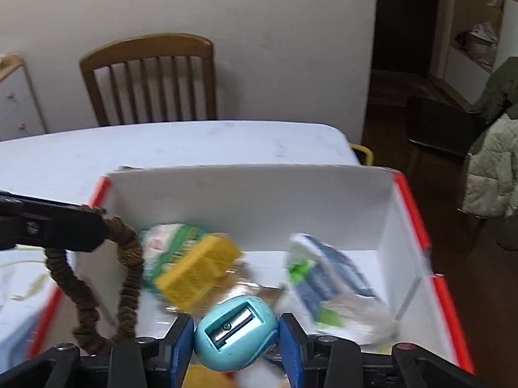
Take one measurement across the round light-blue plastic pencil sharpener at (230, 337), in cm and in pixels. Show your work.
True size: about 3.3 cm
Endpoints: (200, 362), (268, 306)
Size in pixels = sqrt((268 - 200)^2 + (362 - 306)^2) = 88 px
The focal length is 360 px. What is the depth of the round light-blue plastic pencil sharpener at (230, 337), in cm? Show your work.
Depth = focal length * true size / size in pixels = 360 * 3.3 / 88 = 13.5 cm
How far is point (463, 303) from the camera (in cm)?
115.6
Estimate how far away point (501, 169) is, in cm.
94.9
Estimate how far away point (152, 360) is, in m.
0.093
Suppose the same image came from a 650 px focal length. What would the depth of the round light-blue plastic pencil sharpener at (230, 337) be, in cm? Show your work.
Depth = focal length * true size / size in pixels = 650 * 3.3 / 88 = 24.4 cm
